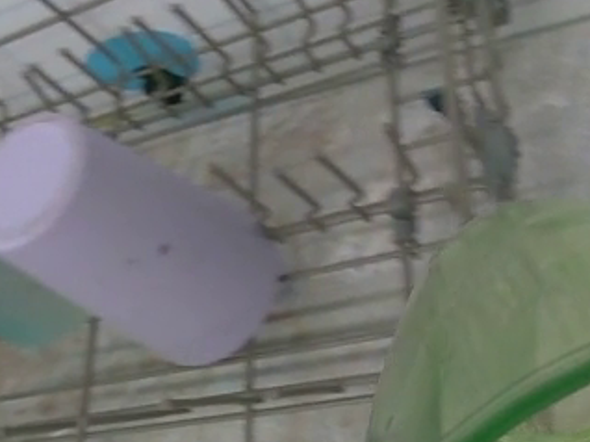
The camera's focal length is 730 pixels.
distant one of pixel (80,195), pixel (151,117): Pixel (151,117).
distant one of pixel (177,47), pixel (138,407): Pixel (177,47).
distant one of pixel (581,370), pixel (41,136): Pixel (41,136).
